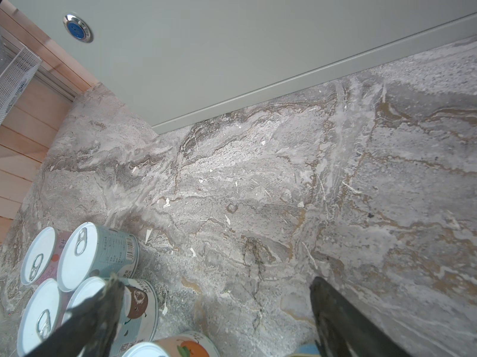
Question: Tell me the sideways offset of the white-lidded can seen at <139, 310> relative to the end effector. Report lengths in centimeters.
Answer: It comes to 8 centimeters to the left.

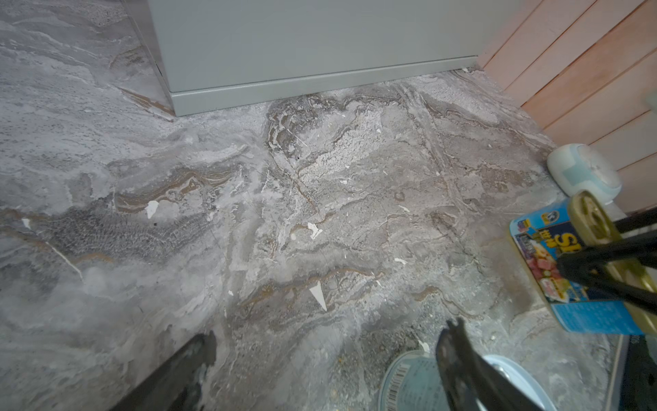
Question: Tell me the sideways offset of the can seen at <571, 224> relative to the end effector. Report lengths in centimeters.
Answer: It comes to 20 centimeters to the right.

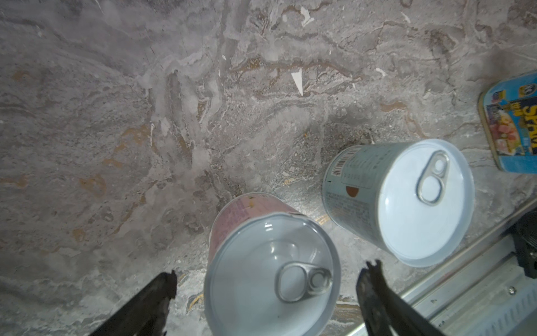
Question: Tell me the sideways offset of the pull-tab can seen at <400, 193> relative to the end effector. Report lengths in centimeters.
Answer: It comes to 8 centimeters to the right.

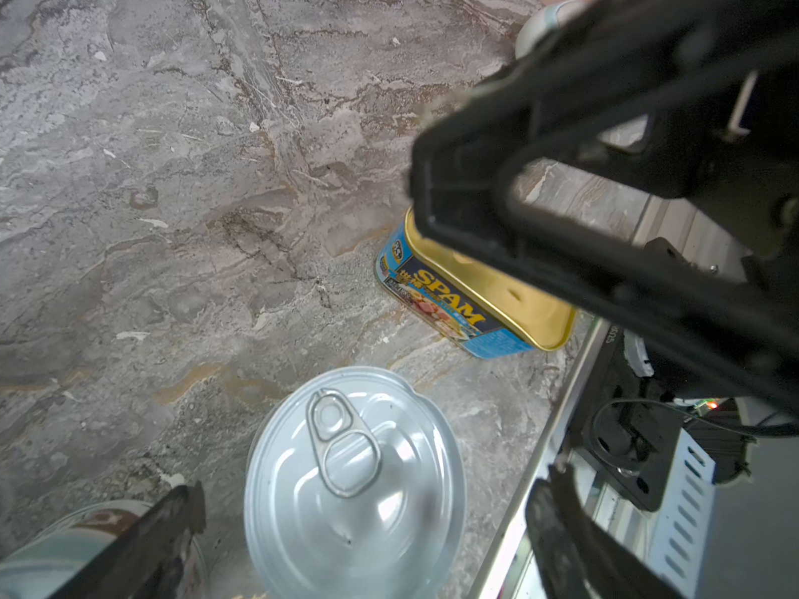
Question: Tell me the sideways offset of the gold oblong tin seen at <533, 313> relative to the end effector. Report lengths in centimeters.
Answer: It comes to 9 centimeters to the right.

